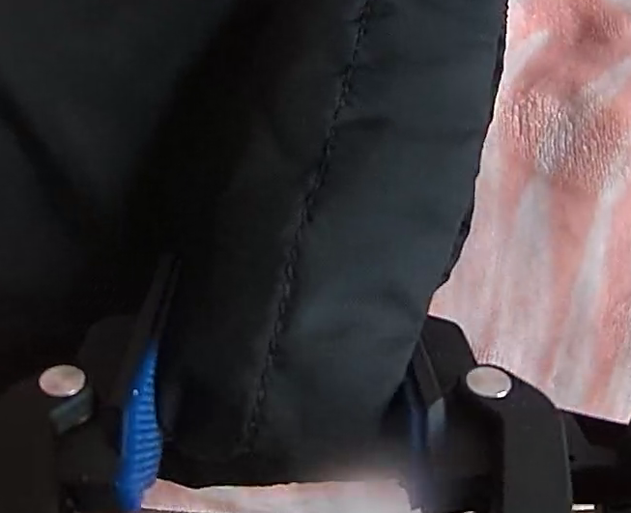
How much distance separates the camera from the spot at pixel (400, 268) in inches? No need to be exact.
~4 in
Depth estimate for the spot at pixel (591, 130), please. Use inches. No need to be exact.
~5 in
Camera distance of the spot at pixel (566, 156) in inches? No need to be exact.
~5 in
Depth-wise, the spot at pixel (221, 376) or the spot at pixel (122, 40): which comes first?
The spot at pixel (221, 376)
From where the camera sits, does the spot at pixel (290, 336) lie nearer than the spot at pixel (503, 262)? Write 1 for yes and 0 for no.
1
